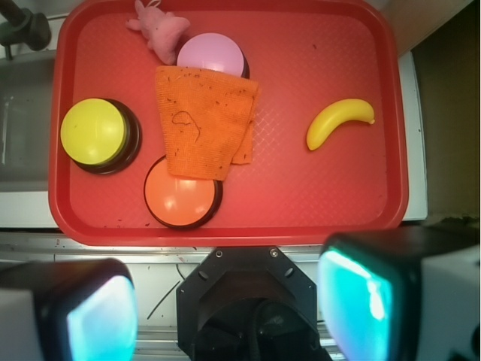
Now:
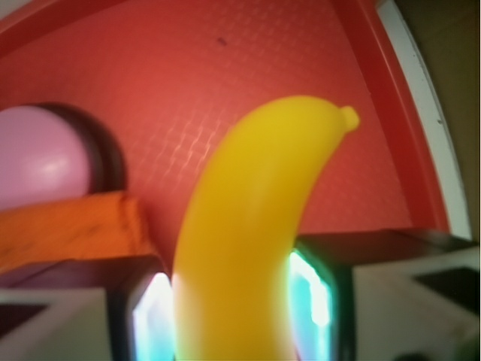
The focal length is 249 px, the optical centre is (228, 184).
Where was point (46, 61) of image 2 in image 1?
[225, 22]
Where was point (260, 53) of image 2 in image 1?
[331, 59]
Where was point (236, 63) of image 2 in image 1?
[317, 59]
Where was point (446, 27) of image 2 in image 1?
[434, 75]
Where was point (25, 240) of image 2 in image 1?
[210, 83]
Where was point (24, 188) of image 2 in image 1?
[212, 66]
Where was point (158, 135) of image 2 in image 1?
[267, 78]
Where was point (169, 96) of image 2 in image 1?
[279, 62]
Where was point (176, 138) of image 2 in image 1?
[275, 82]
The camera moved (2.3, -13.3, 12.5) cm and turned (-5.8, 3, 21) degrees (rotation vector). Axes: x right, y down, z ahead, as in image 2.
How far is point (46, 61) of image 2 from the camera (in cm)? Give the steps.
Match in image 1: (225, 22)
Lens distortion: too large to triangulate
Depth by eye ≈ 15.0 cm
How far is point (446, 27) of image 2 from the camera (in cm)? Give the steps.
Match in image 1: (434, 75)
Lens distortion: too large to triangulate
Depth by eye ≈ 14.2 cm
